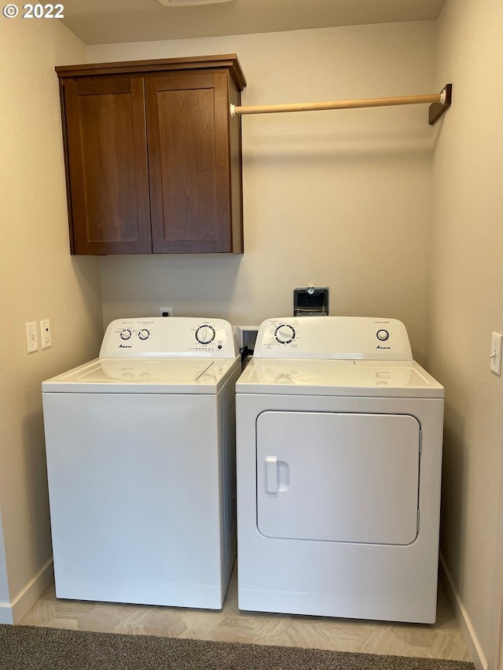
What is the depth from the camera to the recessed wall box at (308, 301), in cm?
241.0
